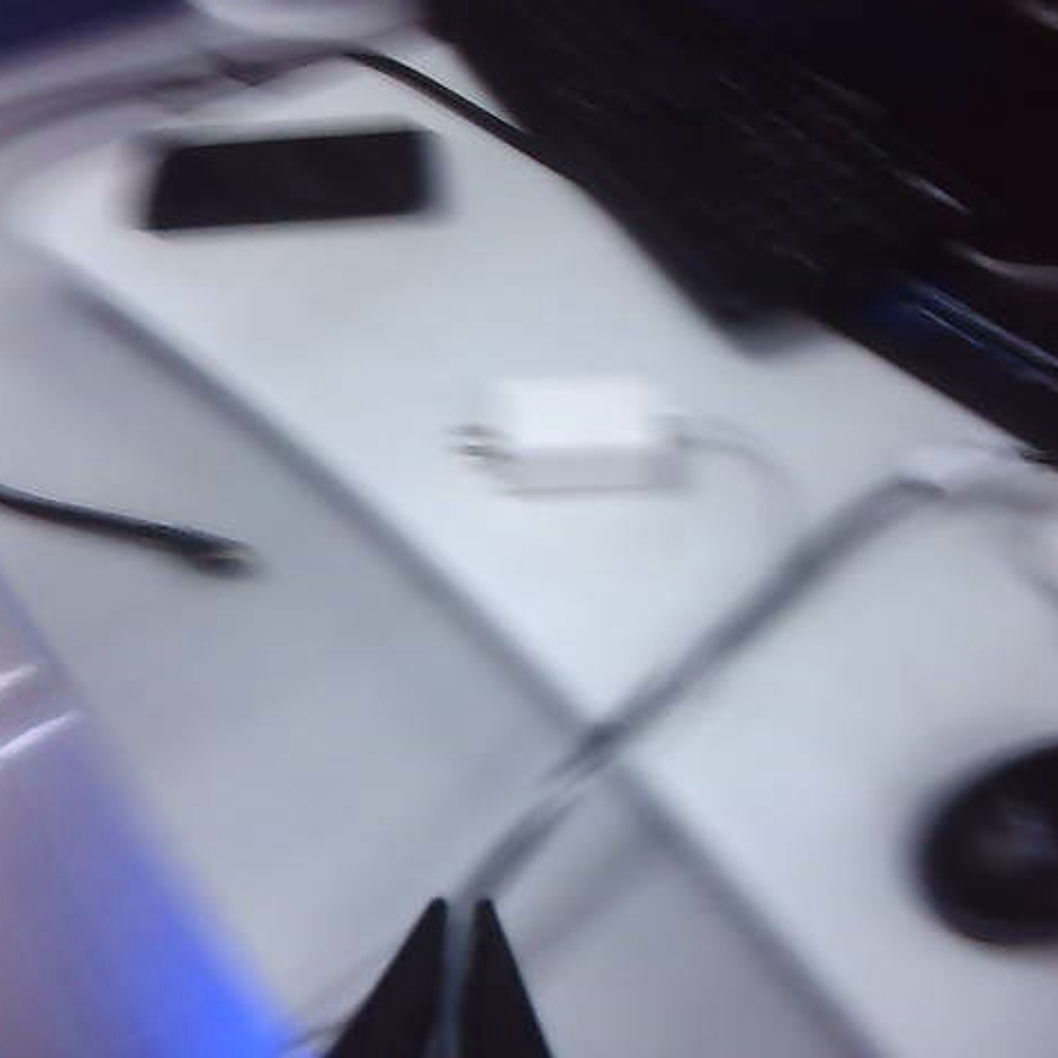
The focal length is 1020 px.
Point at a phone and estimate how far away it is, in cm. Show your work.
Location: (281, 180)
Endpoints: (148, 187), (430, 170)
Span in pixels = sqrt((430 - 148)^2 + (187 - 170)^2) = 283 px
Physical span: about 15.5 cm
Depth = focal length * physical span / span in pixels = 1020 * 15.5 / 283 = 55.9 cm
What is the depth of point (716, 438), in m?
0.464
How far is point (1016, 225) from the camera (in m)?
0.537
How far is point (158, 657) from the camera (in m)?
0.434
